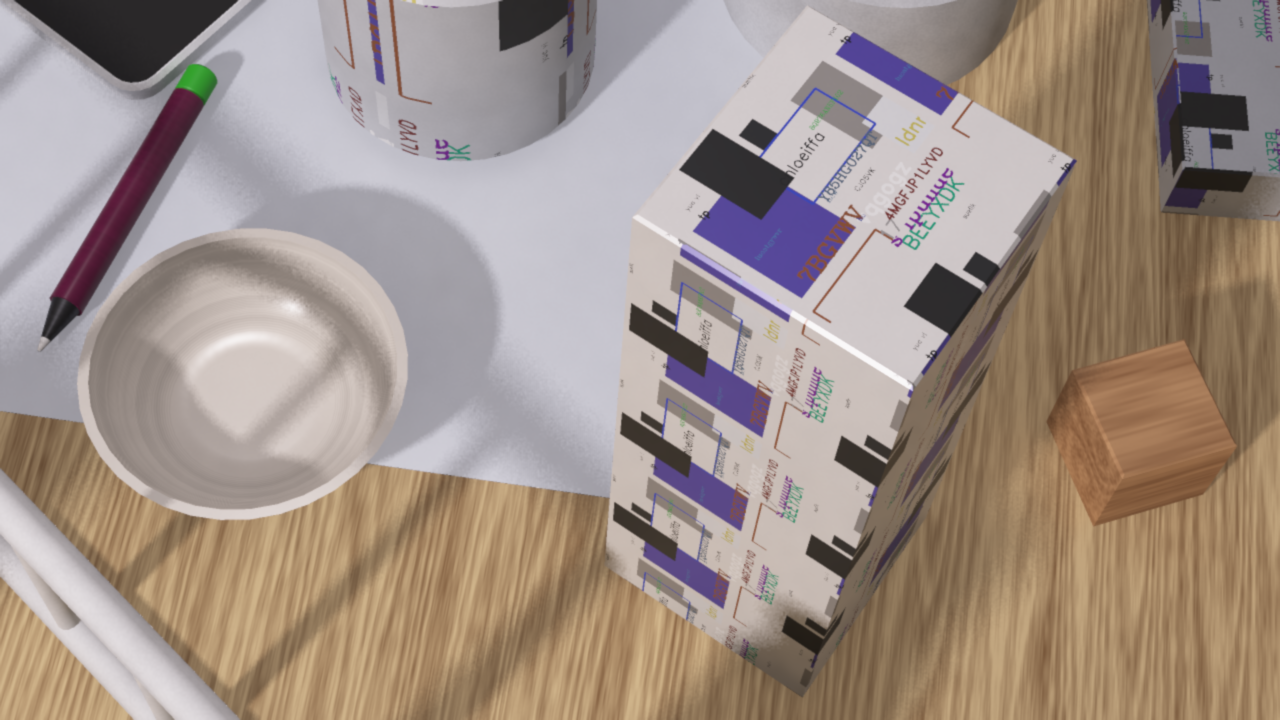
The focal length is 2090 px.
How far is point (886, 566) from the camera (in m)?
0.58
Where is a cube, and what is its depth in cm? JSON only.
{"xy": [1140, 432], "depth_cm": 58.1}
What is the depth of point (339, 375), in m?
0.61
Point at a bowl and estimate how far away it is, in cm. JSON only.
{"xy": [242, 374], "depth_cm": 61.1}
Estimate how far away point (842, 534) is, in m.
0.48
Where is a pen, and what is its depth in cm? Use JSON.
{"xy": [128, 200], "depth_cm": 62.9}
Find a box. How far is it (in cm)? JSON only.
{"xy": [813, 338], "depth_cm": 41.6}
